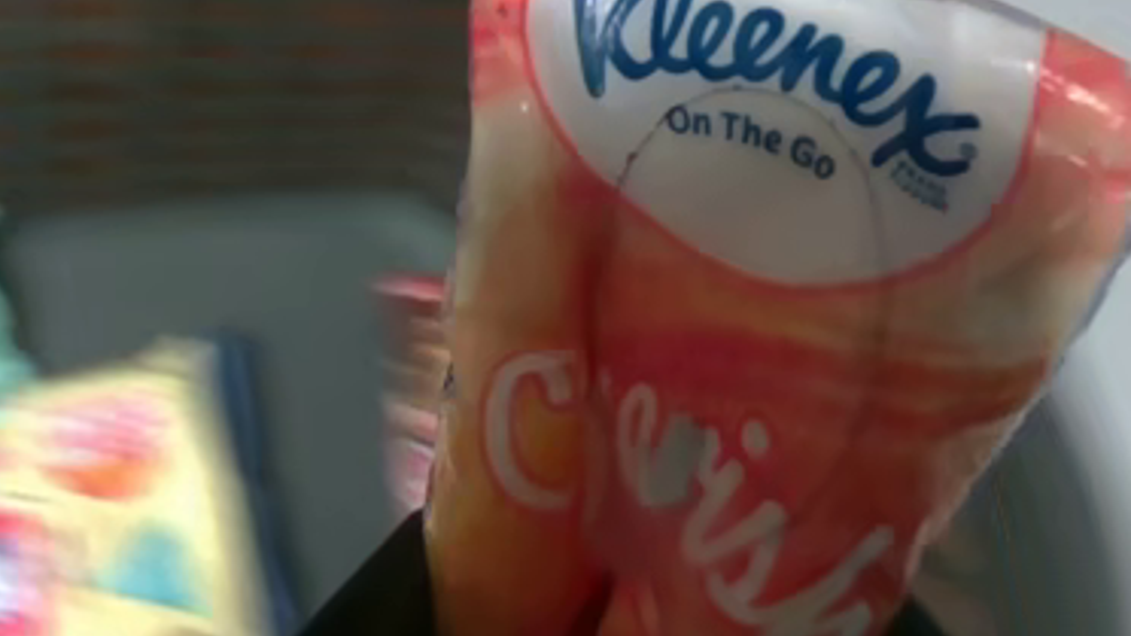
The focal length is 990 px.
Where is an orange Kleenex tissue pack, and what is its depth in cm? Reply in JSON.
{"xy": [822, 171], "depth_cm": 6.6}
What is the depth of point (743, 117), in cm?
6.7
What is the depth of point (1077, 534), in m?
0.25
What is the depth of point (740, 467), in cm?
6.9
